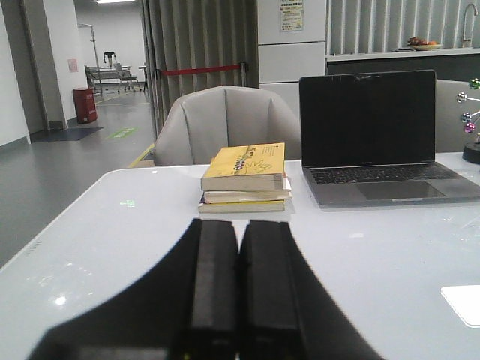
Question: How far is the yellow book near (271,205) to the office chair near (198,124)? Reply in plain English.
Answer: Straight line: 0.593 m.

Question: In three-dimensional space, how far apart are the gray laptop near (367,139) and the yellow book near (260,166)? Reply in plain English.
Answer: They're about 0.301 m apart.

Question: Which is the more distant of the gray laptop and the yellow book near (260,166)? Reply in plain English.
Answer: Looks like the gray laptop.

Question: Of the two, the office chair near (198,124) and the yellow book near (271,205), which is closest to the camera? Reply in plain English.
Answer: Going with the yellow book.

